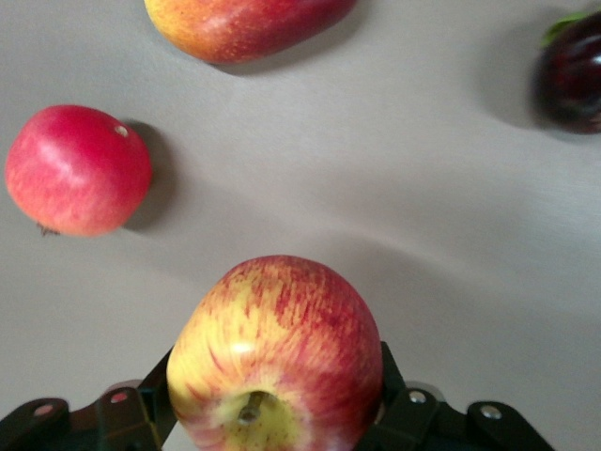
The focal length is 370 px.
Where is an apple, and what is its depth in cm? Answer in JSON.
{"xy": [274, 366], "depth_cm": 10.9}
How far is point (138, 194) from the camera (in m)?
0.227
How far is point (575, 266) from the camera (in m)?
0.232
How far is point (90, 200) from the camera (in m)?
0.204
